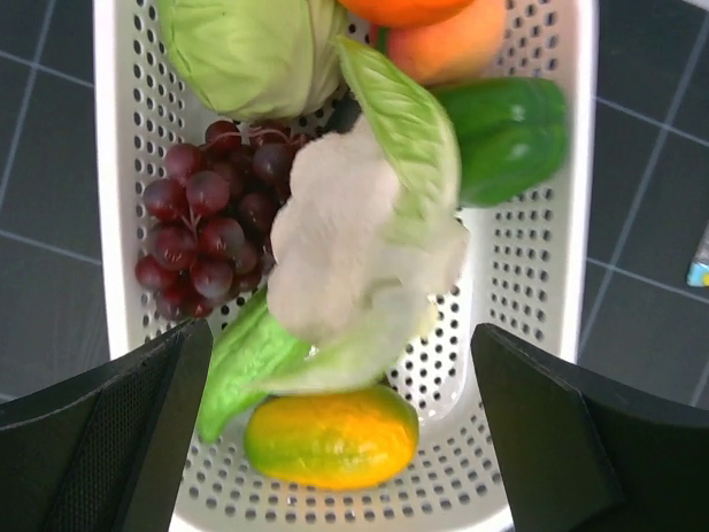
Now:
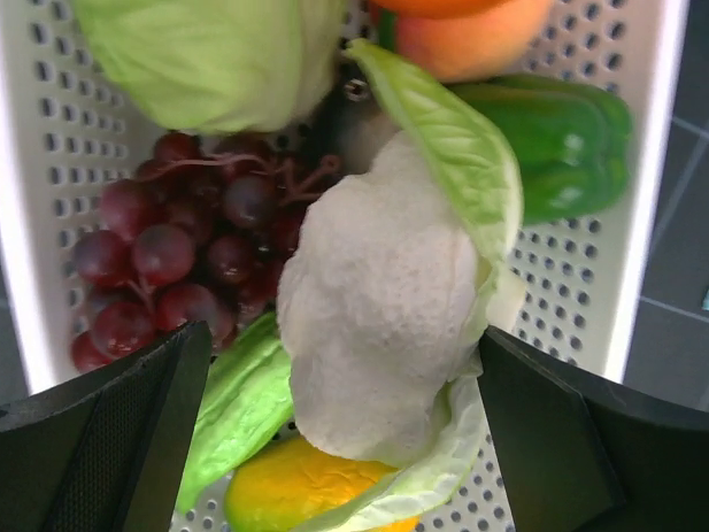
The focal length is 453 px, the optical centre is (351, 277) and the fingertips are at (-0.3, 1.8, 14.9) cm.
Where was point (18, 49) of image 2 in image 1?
[125, 55]
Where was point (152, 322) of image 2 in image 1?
[196, 244]
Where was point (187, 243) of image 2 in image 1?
[225, 185]
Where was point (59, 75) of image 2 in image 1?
[147, 76]
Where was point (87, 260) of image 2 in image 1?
[154, 198]
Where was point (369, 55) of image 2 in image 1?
[340, 43]
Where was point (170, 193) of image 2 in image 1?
[216, 159]
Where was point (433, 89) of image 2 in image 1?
[388, 68]
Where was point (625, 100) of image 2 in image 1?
[559, 84]
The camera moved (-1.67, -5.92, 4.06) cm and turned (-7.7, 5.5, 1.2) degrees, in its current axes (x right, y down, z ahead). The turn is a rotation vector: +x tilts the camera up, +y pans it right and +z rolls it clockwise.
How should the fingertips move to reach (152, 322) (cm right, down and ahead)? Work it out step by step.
Match in image 1: (196, 244)
Lens distortion: small
With the camera's turn undone = (196, 244) rotated by (7.7, -5.5, -1.2) degrees = (141, 183)
Shift in y = 183 − 322 = -139 px
Pixels from centre = 183 − 277 = -94 px
Depth = (focal length × move down − pixels from centre × move ahead) / shift = (453 × (-5.92) − (-94) × 4.06) / (-139) = (-2681.76 − (-381.64)) / (-139) = -2300.12 / (-139) = 16.5 cm
Right of the camera = (x − centre x) × depth / focal length = (152 − 351) × 16.5 / 453 = -7.2 cm
Down from the camera = (y − centre y) × depth / focal length = (322 − 277) × 16.5 / 453 = 1.6 cm
From the fingertips = (right, down, depth) − fingertips = (-7.2, 1.6, 16.5) − (-0.3, 1.8, 14.9) = (-6.9, -0.2, 1.6) cm
Between the fingers? no
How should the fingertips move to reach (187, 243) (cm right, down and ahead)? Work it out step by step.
Match in image 1: (225, 185)
Lens distortion: small
With the camera's turn undone = (225, 185) rotated by (7.7, -5.5, -1.2) degrees = (168, 118)
Shift in y = 118 − 243 = -125 px
Pixels from centre = 118 − 277 = -159 px
Depth = (focal length × move down − pixels from centre × move ahead) / shift = (453 × (-5.92) − (-159) × 4.06) / (-125) = (-2681.76 − (-645.54)) / (-125) = -2036.22 / (-125) = 16.3 cm
Right of the camera = (x − centre x) × depth / focal length = (187 − 351) × 16.3 / 453 = -5.9 cm
Down from the camera = (y − centre y) × depth / focal length = (243 − 277) × 16.3 / 453 = -1.2 cm
From the fingertips = (right, down, depth) − fingertips = (-5.9, -1.2, 16.3) − (-0.3, 1.8, 14.9) = (-5.6, -3.0, 1.4) cm
Between the fingers? no
